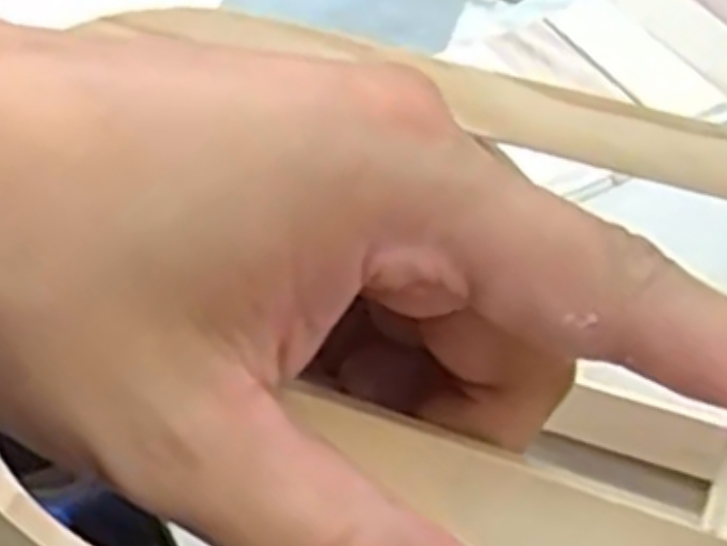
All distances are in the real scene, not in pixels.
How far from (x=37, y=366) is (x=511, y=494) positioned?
77 millimetres

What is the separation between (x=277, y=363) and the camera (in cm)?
18.9

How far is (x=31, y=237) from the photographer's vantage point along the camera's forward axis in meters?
0.181

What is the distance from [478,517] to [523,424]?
0.020 m

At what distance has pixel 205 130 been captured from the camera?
0.588ft

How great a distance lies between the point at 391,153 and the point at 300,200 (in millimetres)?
15

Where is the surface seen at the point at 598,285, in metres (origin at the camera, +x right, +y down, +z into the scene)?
(0.035, 0.002, 0.177)

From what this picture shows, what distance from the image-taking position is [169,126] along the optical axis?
0.592ft

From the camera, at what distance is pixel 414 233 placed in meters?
0.175

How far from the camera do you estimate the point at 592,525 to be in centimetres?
18.8

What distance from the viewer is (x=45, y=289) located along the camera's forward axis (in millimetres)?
180

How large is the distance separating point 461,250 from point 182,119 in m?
0.046

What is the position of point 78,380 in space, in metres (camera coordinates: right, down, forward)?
(-0.042, 0.016, 0.180)

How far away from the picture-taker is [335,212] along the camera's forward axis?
0.175 metres

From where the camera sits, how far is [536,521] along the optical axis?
0.628ft

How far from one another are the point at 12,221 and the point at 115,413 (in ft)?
0.107

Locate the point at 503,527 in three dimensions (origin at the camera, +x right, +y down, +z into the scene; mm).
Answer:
(23, 41, 193)
